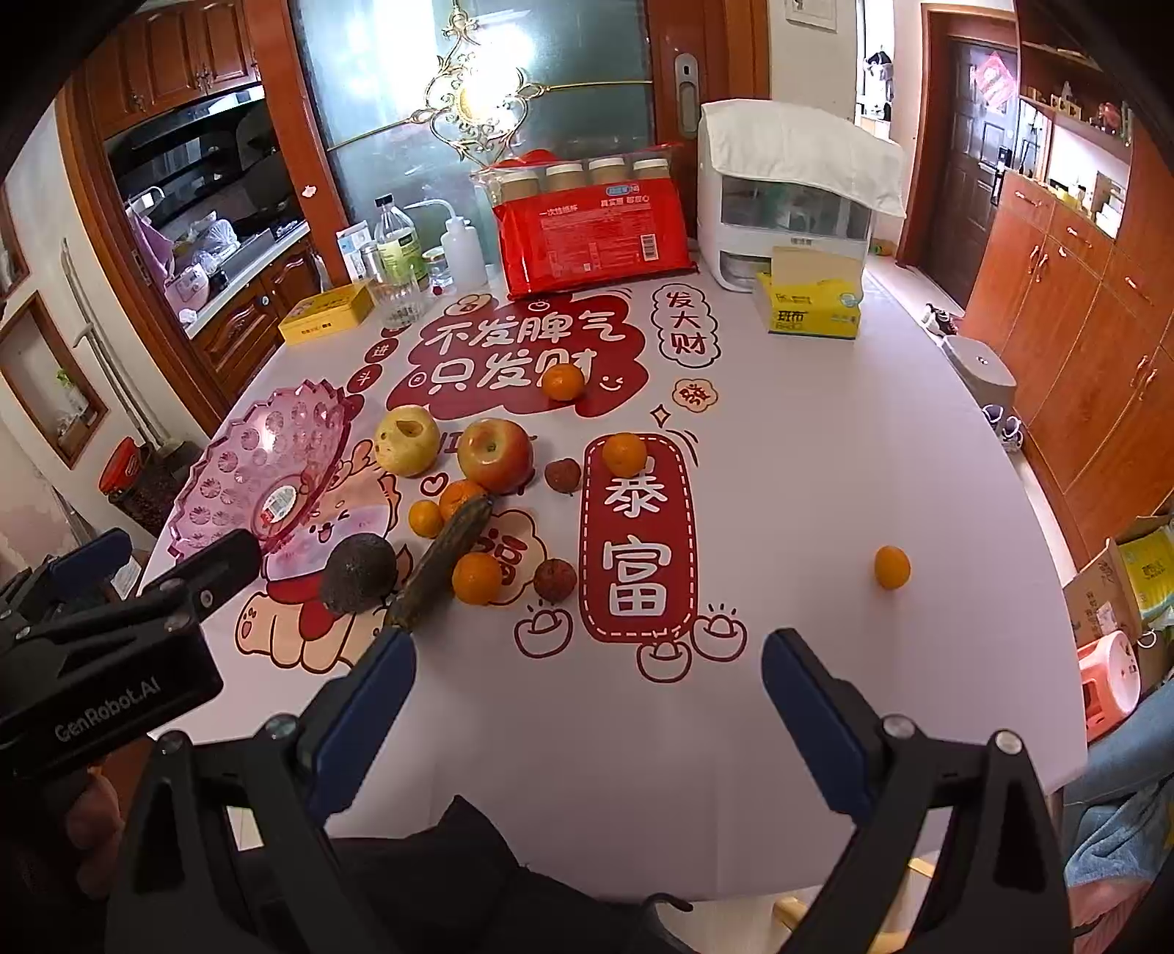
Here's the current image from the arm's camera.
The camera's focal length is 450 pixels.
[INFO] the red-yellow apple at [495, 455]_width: 0.067 m.
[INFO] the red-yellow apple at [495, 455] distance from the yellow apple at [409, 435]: 0.106 m.
